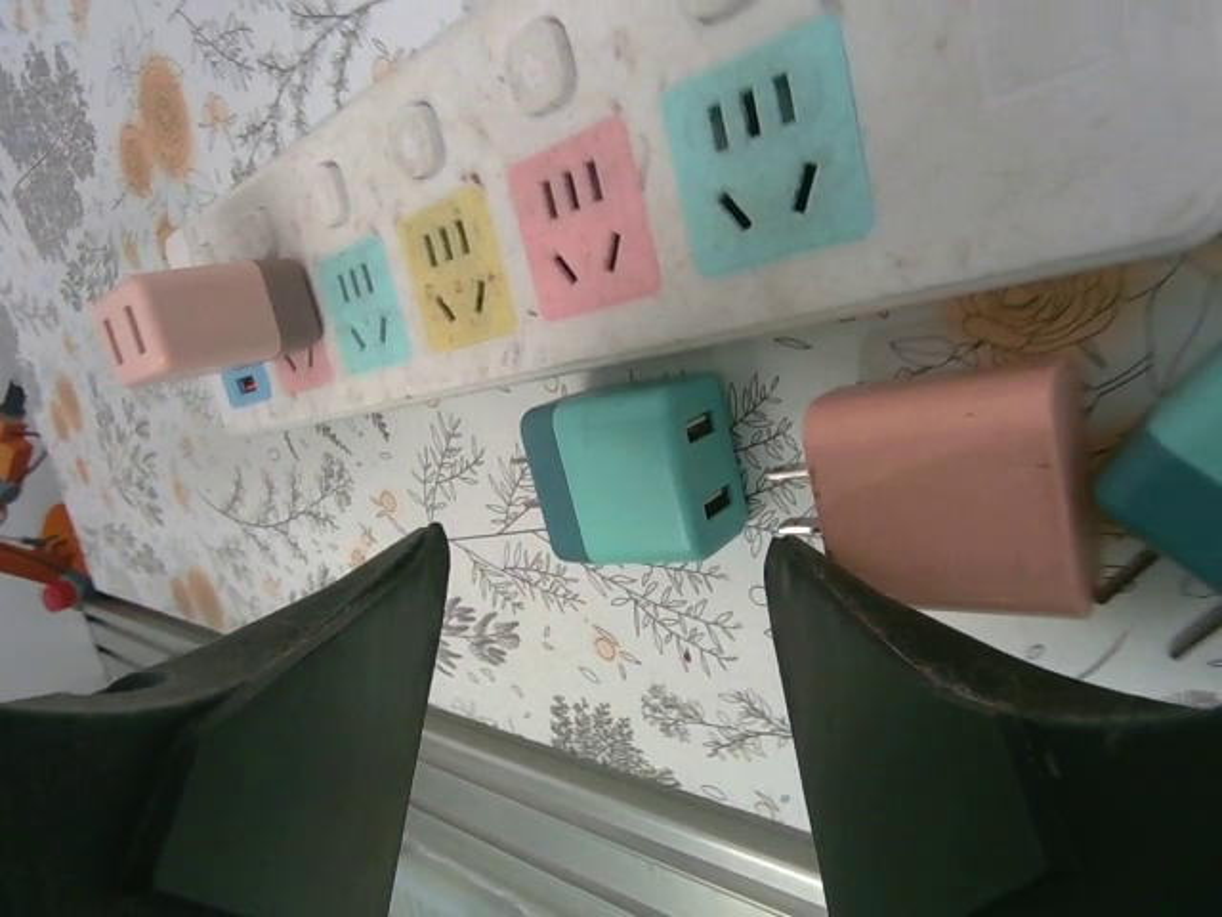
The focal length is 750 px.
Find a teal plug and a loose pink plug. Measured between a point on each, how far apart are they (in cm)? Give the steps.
Teal plug: at (640, 465), depth ≈ 16.4 cm
Loose pink plug: at (949, 484), depth ≈ 12.3 cm
Gap across the image ≈ 4.9 cm
Depth gap = 16.4 − 12.3 = 4.1 cm
Distance = √(gap across the image² + depth gap²) = √(4.9² + 4.1²) = 6.4 cm
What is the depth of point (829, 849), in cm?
10.6
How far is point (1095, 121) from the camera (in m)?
0.095
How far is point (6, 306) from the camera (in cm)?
53.1
